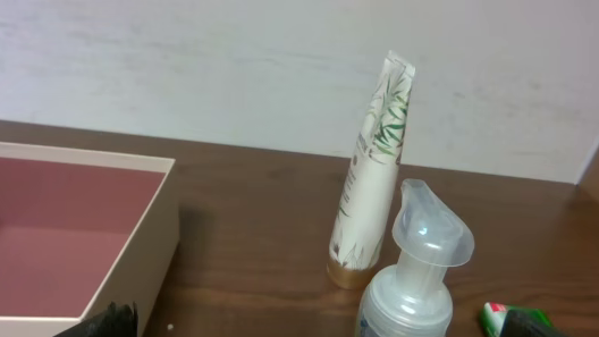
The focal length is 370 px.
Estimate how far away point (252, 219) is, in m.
0.433
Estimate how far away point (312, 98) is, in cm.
57.3
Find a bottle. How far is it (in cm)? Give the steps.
Position in the image: (406, 308)
Edge pixels: (366, 290), (452, 312)
Apparent span = sqrt((452 - 366)^2 + (312 - 290)^2) = 89 px
Actual span ≈ 4.1 cm
Depth = focal length * actual span / apparent span = 370 * 4.1 / 89 = 17.0 cm
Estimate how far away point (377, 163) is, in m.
0.285
